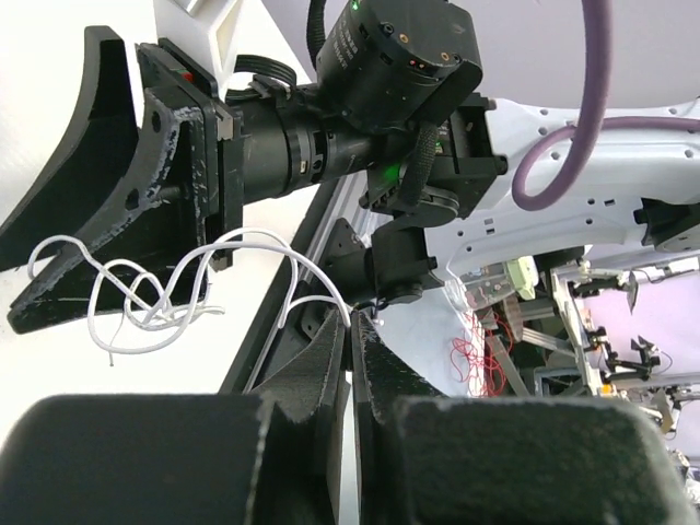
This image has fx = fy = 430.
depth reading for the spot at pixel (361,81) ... 19.5 cm.
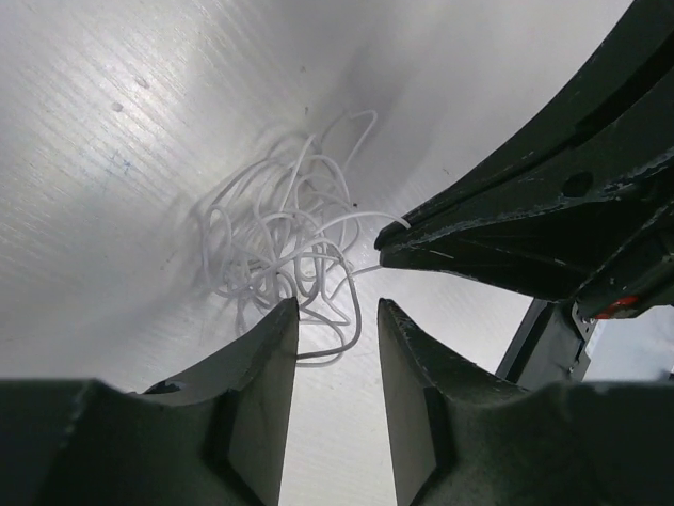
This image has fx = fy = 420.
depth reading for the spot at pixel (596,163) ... 12.6 cm.
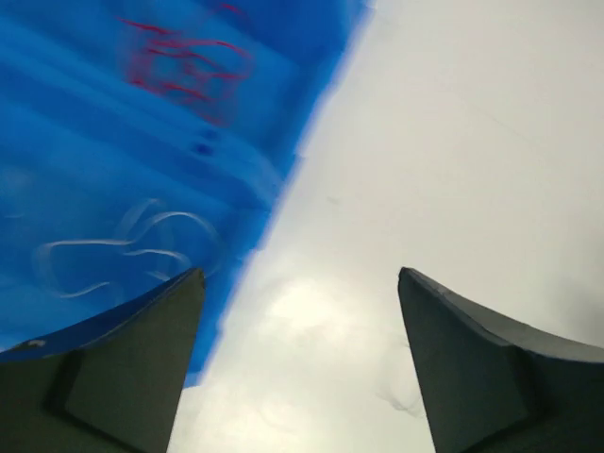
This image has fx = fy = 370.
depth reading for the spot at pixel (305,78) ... 32.9 cm.
